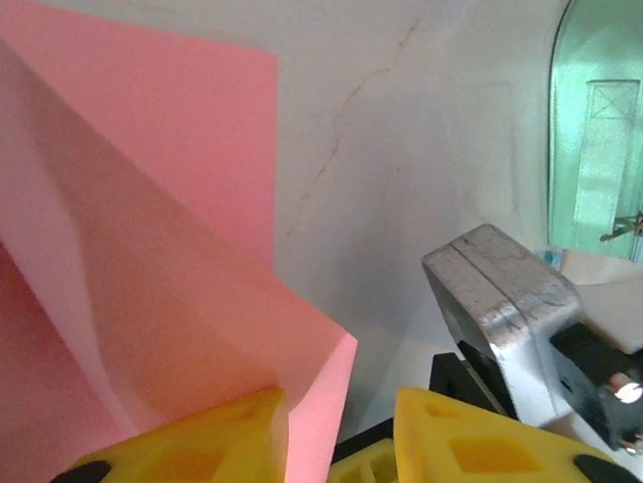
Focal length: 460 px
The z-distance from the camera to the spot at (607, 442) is 12.3 cm.
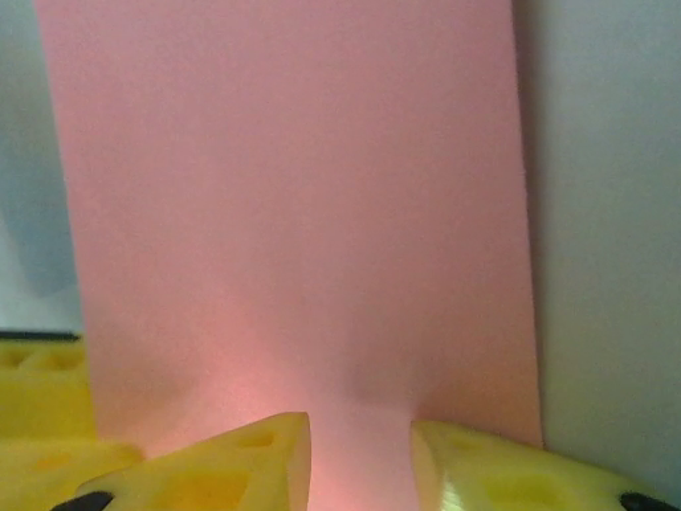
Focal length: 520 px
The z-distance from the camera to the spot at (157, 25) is 8.6 cm.
